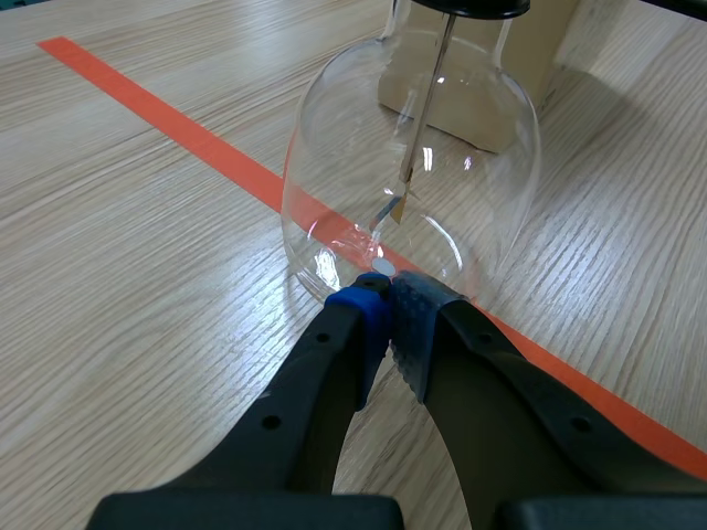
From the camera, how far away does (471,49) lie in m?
0.119

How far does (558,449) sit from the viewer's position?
0.063 metres

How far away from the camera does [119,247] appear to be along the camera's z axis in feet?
0.639

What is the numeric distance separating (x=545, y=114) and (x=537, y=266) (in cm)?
15.3

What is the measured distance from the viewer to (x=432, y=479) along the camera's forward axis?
147 mm

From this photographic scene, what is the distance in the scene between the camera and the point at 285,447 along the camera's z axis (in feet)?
0.204

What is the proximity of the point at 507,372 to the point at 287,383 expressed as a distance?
4.0cm

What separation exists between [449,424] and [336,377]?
0.110 ft

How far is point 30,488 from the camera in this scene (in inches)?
5.25

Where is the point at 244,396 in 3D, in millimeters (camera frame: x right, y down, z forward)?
(-41, 45, 158)

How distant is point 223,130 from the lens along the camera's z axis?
0.844ft

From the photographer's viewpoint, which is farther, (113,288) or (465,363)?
(113,288)

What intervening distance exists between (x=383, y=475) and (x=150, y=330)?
104mm

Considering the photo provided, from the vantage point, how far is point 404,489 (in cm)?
14.4

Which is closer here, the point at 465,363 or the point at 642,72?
the point at 465,363

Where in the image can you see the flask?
(413,166)

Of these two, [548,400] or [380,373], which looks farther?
[380,373]

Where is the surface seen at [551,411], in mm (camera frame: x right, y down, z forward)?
(31, 22, 69)
